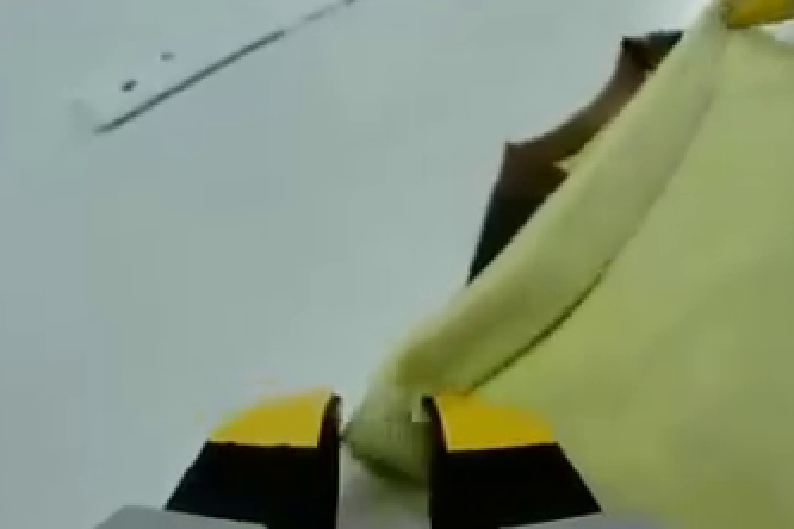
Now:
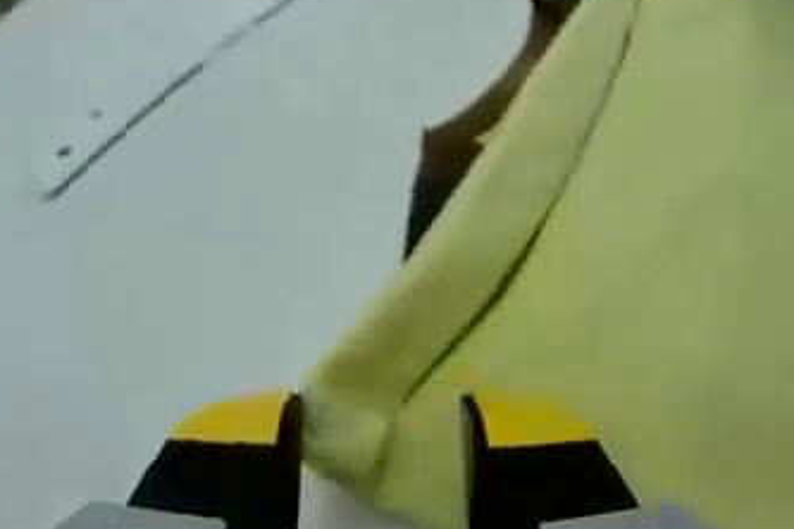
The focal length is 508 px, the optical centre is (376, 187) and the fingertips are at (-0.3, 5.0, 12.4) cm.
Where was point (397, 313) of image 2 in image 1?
[469, 321]
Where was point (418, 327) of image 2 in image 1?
[485, 338]
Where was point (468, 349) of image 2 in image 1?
[518, 365]
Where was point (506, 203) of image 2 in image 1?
[582, 235]
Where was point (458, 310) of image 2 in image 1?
[524, 329]
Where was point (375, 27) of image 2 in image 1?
[456, 34]
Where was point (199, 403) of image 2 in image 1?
[239, 401]
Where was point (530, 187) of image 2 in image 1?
[605, 223]
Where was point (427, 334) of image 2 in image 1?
[492, 347]
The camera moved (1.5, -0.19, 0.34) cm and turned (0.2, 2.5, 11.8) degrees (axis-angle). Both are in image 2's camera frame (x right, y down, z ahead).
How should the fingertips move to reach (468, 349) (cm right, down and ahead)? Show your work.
In image 1: (518, 365)
Lens distortion: too large to triangulate
Depth: about 13.8 cm
Right of the camera: about 2.6 cm
Down from the camera: about 4.6 cm
Offset = (right, down, depth) - fingertips = (2.6, 4.6, 13.8) - (-0.3, 5.0, 12.4) = (2.9, -0.4, 1.4) cm
Would the fingertips close on that exact spot? maybe
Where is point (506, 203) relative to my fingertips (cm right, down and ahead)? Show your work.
In image 1: (582, 235)
Lens distortion: too large to triangulate
Depth: about 16.3 cm
Right of the camera = (x - centre x) * depth / focal length = (506 - 376) * 16.3 / 508 = 4.2 cm
Down from the camera = (y - centre y) * depth / focal length = (203 - 187) * 16.3 / 508 = 0.5 cm
Offset = (right, down, depth) - fingertips = (4.2, 0.5, 16.3) - (-0.3, 5.0, 12.4) = (4.5, -4.5, 3.9) cm
Would the fingertips close on that exact spot? no
